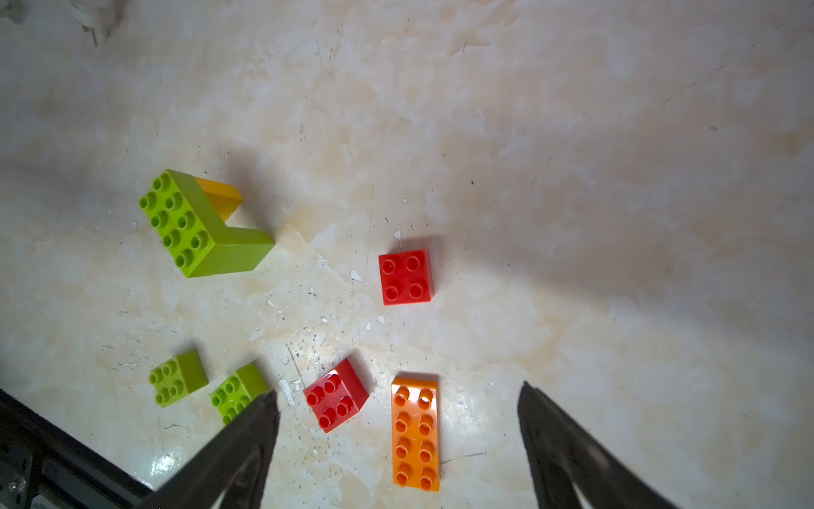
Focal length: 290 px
| the small green brick at pixel 179,377 horizontal side vs hand | left |
| the small green brick at pixel 179,377 depth along approach from the gripper tips (cm) | 10 |
| viewer distance to the top red brick at pixel 405,271 (cm) | 19 |
